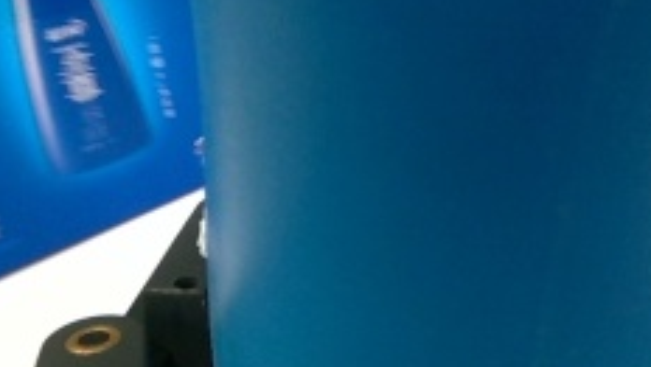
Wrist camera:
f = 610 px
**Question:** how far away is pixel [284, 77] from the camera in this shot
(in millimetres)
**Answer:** 48

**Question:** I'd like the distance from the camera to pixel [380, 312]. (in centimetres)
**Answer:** 5.2

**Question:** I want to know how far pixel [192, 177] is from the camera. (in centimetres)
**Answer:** 44.5

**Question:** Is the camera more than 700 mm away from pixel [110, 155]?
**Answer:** No

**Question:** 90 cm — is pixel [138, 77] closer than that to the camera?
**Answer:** Yes

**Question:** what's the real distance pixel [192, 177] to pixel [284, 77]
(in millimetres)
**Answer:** 408

